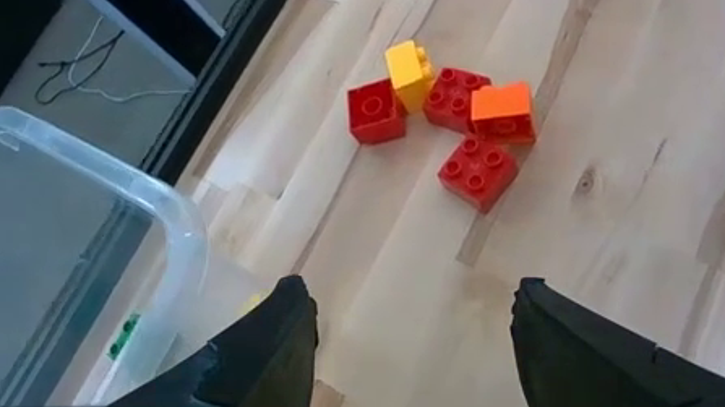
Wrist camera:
[request] If this picture were projected onto a translucent screen, which side would the orange block at pixel <501, 104> be on for someone watching from behind it: right or left?
[reply] Left
[request] Which side of the gripper, left or right, faces toward the red block at pixel <480, 169> in the camera image?
[reply] Right
[request] When listing objects in order starting from the image's left edge, does the red block at pixel <480, 169> come after or before the gripper?
[reply] After
[request] With y measured upward from the image's bottom edge, which of the yellow block at pixel <412, 73> or the red block at pixel <480, 169> comes first when sorting by y descending?
[reply] The yellow block
